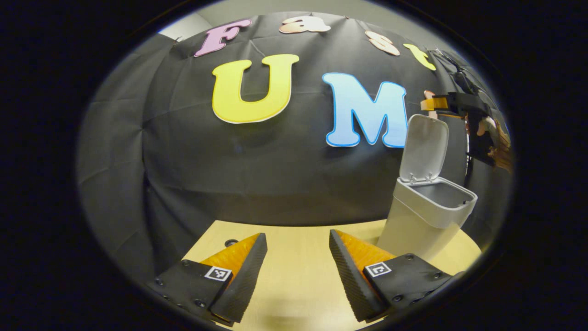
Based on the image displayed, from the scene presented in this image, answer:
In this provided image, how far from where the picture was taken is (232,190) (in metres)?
0.530

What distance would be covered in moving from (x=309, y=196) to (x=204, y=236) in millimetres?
470

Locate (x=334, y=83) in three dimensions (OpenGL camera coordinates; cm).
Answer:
(14.0, 33.9, -40.7)

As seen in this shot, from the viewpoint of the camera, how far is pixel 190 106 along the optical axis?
0.434 metres

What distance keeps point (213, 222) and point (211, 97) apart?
2.018 ft

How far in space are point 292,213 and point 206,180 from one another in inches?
15.07

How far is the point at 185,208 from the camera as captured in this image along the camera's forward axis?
0.574m

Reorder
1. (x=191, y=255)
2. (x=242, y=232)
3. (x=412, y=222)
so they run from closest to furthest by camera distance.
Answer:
1. (x=412, y=222)
2. (x=191, y=255)
3. (x=242, y=232)

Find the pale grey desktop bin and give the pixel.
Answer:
(413, 225)

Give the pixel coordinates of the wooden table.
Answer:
[294,285]

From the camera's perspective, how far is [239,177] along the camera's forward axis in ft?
1.685

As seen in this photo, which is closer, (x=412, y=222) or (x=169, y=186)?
(x=412, y=222)

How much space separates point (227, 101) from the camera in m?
0.427

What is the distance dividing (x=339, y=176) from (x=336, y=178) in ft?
0.049

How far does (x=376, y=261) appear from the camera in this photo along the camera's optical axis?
7.0cm

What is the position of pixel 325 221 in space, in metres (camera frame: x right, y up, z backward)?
(0.129, -0.235, -0.555)

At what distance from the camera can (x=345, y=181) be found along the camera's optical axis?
0.502 metres

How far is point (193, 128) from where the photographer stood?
46.1cm

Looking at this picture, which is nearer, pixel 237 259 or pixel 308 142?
pixel 237 259
